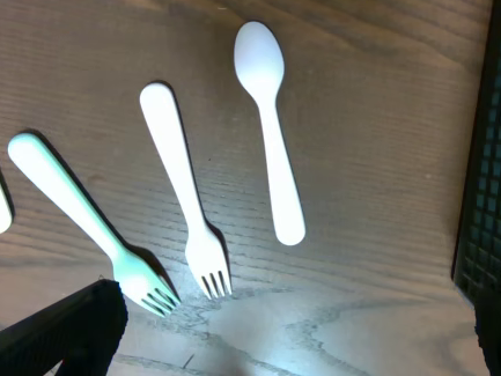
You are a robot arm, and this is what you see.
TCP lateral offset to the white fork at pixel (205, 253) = Left 2.5 inches.
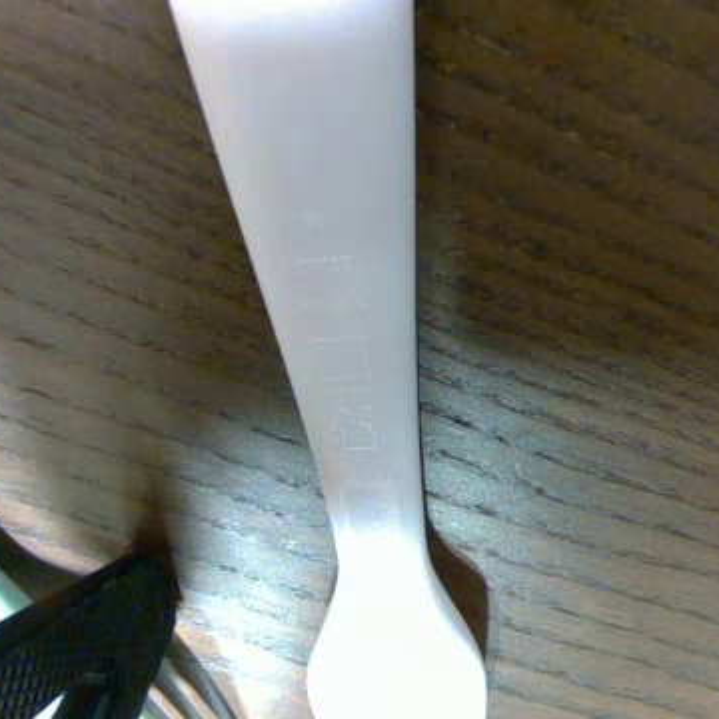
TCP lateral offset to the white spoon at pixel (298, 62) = Left 0.5 inches.
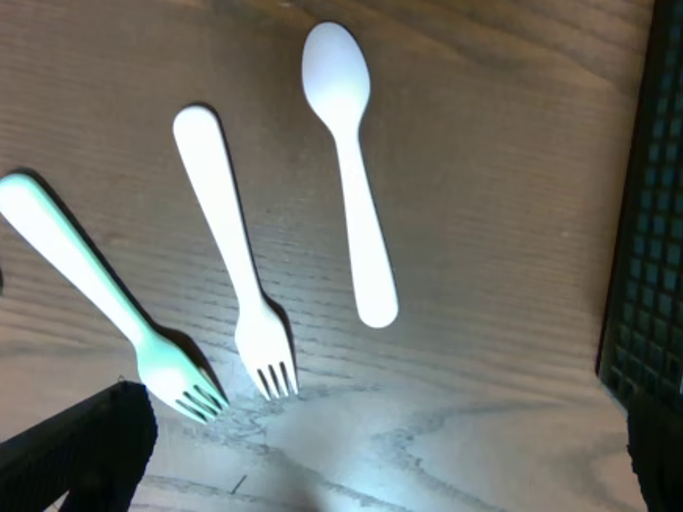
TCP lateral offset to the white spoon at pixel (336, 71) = Left 0.9 inches.
